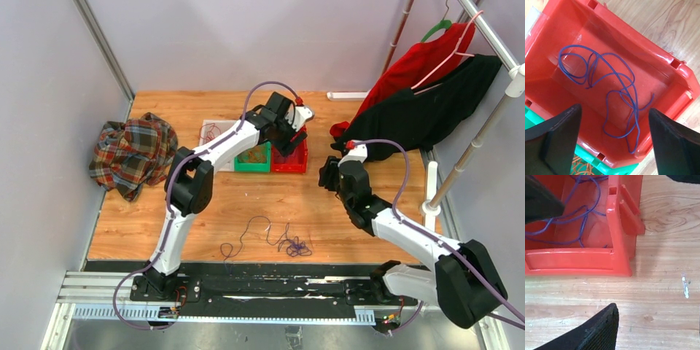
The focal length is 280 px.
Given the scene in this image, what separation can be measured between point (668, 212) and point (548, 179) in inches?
5.52

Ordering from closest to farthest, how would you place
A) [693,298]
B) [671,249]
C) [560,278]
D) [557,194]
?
[693,298]
[671,249]
[560,278]
[557,194]

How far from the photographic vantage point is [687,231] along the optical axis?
0.912ft

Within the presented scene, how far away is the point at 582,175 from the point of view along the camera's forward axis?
35.5 cm

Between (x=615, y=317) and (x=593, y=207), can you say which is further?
(x=593, y=207)

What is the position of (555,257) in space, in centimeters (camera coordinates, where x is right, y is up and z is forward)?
(-5.1, 0.4, 28.0)

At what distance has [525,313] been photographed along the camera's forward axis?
329mm

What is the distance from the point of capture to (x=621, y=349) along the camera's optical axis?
0.27 meters

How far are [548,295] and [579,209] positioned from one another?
0.10m

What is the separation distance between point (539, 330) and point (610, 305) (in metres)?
0.18

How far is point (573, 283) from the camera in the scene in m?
0.32

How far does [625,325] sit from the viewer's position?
0.27 metres

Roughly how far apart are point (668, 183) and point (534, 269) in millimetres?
166

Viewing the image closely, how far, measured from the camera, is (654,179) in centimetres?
31.5

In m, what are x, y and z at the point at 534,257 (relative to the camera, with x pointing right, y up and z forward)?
(-0.073, 0.004, 0.289)

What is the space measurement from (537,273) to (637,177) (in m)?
0.14

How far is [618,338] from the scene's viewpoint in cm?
27.3

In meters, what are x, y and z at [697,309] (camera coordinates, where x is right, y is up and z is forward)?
(0.079, -0.044, 0.249)

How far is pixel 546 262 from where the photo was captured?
0.29 m

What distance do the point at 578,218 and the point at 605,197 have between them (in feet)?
0.13

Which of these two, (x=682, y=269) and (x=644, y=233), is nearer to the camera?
(x=682, y=269)

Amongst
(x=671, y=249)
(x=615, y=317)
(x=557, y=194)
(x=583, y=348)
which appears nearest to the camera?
(x=583, y=348)

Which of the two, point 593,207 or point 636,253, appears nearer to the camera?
point 636,253
